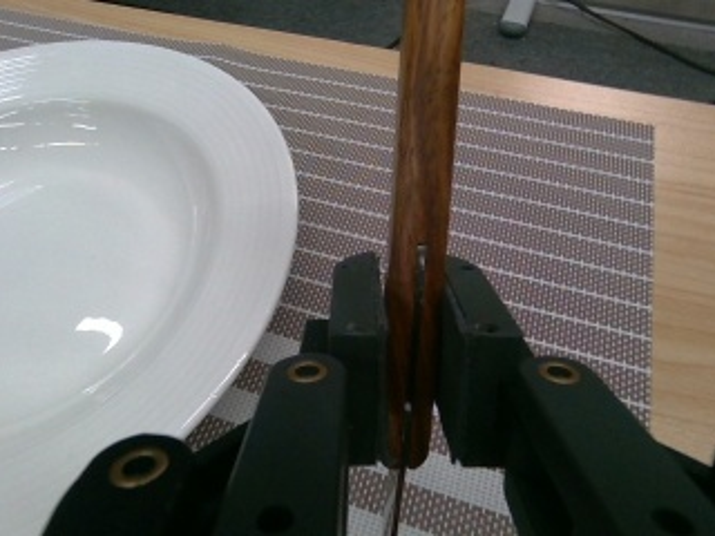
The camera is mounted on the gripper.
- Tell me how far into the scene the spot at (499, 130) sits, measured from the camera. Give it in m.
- 0.222 m
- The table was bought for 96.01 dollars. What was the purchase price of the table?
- 96.01 dollars
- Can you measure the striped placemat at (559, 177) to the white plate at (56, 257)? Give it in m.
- 0.207 m
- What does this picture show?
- A dark gripper holds a wooden-handled utensil upright over a table setting.
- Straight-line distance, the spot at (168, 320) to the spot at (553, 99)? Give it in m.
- 0.198 m
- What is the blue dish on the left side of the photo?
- It's white, not blue; a plate.
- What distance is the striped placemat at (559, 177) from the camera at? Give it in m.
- 0.206 m
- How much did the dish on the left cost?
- I can't tell its price from the photo.
